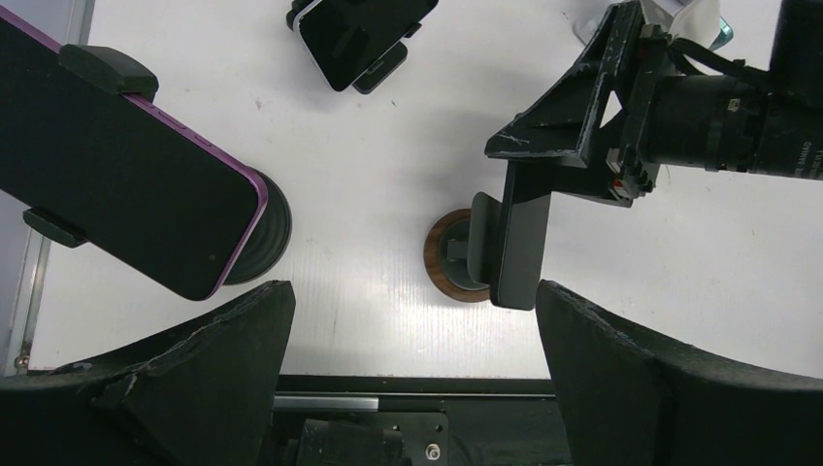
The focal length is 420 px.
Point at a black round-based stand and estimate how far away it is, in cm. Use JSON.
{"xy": [267, 243], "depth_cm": 38.2}
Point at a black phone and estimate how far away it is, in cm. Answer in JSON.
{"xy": [107, 164], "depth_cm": 17.2}
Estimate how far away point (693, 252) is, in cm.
46.9
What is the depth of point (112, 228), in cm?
18.3
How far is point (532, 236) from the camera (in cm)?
31.5
